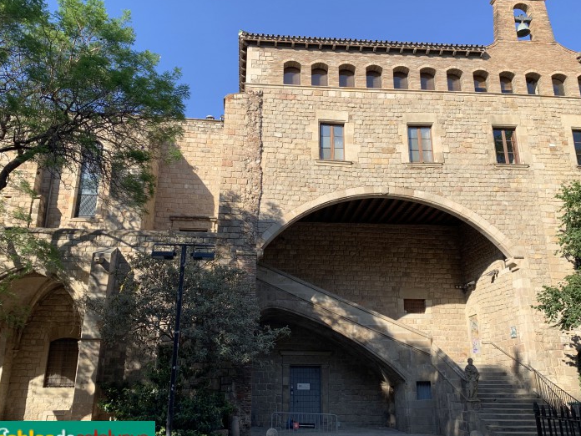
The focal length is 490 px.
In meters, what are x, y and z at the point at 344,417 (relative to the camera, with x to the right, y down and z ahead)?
(1.86, 6.87, 17.08)

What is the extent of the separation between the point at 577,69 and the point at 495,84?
3.15 meters

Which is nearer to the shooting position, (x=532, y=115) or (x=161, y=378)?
(x=161, y=378)

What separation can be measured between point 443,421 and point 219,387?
21.1 feet

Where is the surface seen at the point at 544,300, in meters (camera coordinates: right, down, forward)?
(7.08, 2.29, 13.78)

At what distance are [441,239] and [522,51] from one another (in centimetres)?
743

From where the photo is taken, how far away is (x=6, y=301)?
1534cm

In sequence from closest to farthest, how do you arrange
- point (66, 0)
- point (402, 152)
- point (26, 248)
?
1. point (66, 0)
2. point (26, 248)
3. point (402, 152)

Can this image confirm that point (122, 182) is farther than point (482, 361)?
No

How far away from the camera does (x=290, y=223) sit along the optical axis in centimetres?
1519

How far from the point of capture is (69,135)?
10.6 metres

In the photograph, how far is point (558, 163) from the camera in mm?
16532

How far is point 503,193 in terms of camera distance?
52.7 ft

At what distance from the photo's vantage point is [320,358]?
57.4 feet

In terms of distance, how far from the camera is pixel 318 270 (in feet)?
60.7

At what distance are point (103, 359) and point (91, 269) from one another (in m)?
2.41

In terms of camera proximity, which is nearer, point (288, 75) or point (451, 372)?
point (451, 372)

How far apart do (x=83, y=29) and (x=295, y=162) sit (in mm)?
7246

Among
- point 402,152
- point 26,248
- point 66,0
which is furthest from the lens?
point 402,152

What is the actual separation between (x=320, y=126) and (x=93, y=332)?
9.43m

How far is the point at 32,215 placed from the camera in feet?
55.5

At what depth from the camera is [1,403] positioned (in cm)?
1536

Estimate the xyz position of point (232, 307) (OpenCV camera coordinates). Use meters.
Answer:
(-1.38, 2.14, 11.81)
